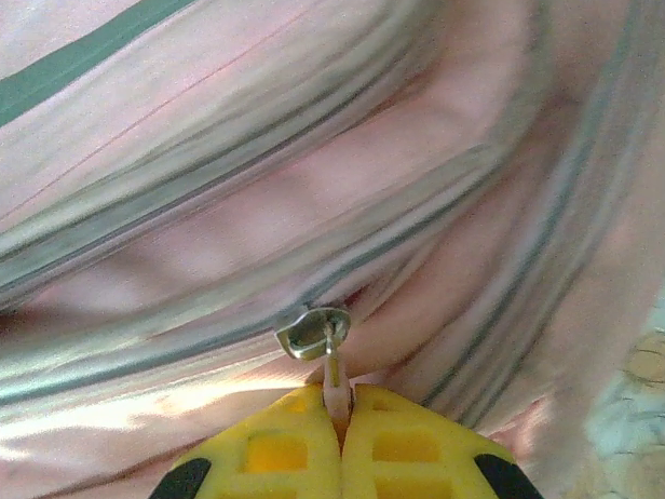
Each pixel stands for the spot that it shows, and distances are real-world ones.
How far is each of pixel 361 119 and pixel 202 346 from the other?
0.230 ft

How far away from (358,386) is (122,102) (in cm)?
10.2

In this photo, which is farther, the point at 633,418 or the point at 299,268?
the point at 633,418

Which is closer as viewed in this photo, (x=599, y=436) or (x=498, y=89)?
(x=498, y=89)

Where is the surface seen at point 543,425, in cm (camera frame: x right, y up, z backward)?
(5.5, -4.6, -10.9)

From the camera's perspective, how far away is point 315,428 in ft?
0.237

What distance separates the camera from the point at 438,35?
106 mm

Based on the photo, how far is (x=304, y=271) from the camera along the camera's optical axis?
3.99 inches

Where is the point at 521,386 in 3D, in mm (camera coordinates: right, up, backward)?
(49, -35, -108)

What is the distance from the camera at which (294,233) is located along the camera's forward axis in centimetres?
10.5

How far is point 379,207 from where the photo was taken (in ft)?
0.330

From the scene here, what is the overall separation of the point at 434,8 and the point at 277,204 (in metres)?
0.063

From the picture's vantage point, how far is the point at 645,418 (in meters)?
0.139

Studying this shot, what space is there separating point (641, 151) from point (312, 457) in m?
0.125

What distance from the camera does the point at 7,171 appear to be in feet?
0.424

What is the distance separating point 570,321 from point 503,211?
0.113ft

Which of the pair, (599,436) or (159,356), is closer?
(159,356)

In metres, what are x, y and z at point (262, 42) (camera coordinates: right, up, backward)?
(-0.018, 0.054, -0.109)

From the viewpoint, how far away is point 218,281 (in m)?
0.108

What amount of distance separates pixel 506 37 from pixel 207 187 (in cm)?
8.9

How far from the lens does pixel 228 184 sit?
109 millimetres
